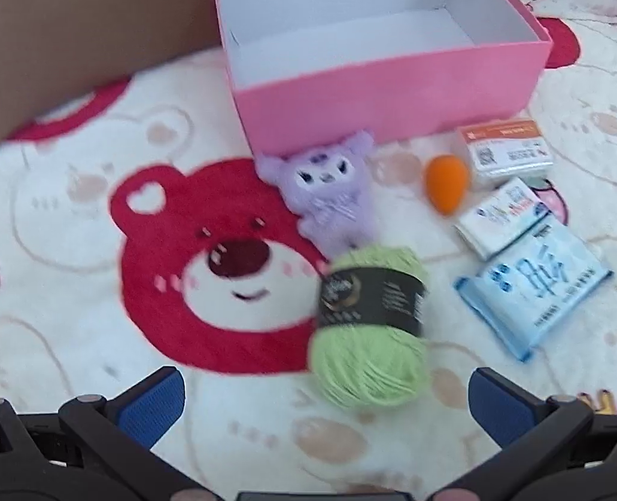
Need depth of the spot at pixel [166, 91] from the camera. Answer in centimeters.
47.6 cm
Can you tell how far the spot at pixel [423, 227] is from the camera (centimeters)?
38.2 cm
Compute the depth of the spot at pixel [14, 353] in camera coordinates. Answer in centimeters.
35.6 cm
Roughly how far is the spot at pixel [453, 30] from the spot at pixel [191, 16] in the actual scene (centimeters)?
31.2 cm
Is it the spot at pixel [191, 16] or the spot at pixel [300, 170] that's closer to the camera?
The spot at pixel [300, 170]
how far apart the spot at pixel [14, 353] and the spot at pixel [423, 227]
Answer in centimeters.
40.4 cm
How far into the scene is the spot at pixel [453, 30], counting from the camera (centimeters)?
48.3 cm
need distance the spot at pixel [218, 51] to the spot at pixel [166, 91]
Answer in centimeters.
8.2 cm
